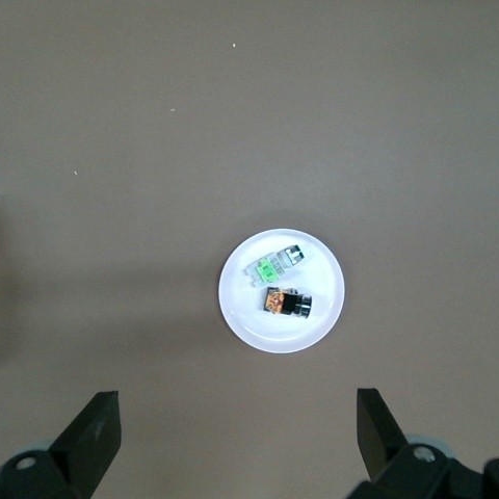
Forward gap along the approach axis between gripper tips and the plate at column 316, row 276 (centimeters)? 43.9
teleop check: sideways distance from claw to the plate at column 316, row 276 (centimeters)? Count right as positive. 9.3
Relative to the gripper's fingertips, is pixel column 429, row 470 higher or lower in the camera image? lower
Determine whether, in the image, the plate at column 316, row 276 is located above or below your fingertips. above
